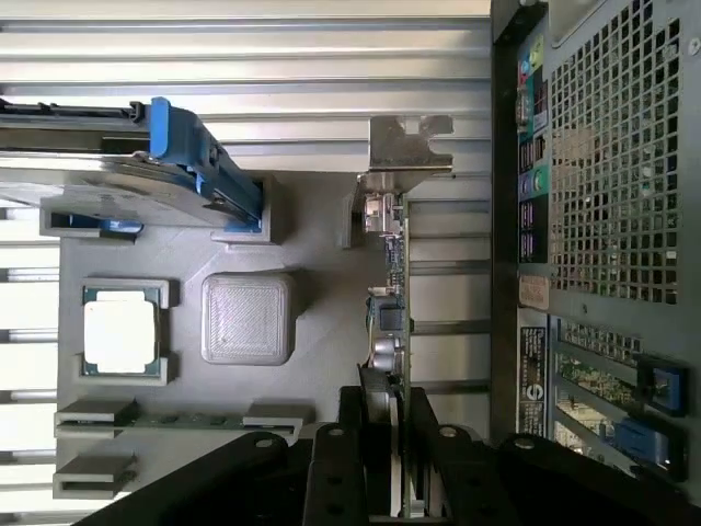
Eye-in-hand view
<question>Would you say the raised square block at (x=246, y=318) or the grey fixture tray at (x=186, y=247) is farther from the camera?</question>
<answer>The grey fixture tray.</answer>
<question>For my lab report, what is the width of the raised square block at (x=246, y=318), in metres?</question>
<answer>~0.028 m.</answer>
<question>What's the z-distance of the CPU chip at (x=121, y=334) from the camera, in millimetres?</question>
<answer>~255 mm.</answer>
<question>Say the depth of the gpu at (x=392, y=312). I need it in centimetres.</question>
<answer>~14.5 cm.</answer>
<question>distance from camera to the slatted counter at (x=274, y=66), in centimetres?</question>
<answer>~27.9 cm.</answer>
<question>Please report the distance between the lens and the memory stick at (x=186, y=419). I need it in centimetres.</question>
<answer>~26.5 cm.</answer>
